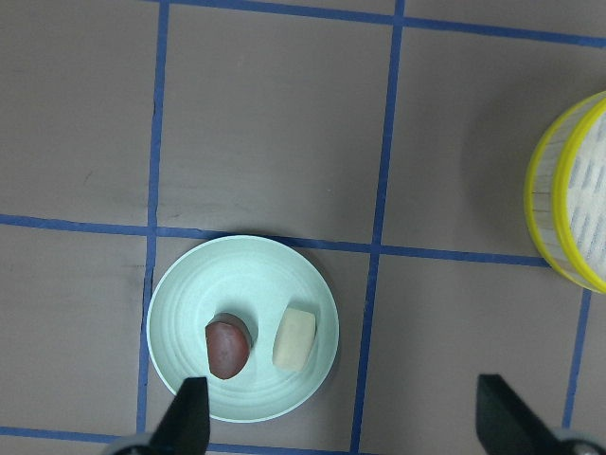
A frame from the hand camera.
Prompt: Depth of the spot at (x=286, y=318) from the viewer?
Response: 46 centimetres

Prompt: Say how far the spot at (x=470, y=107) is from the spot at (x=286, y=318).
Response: 30 centimetres

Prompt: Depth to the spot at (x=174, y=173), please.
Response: 47 centimetres

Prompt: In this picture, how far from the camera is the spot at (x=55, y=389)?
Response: 49 centimetres

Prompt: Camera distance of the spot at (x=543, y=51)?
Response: 46 centimetres

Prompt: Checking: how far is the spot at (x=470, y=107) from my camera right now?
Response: 47 centimetres

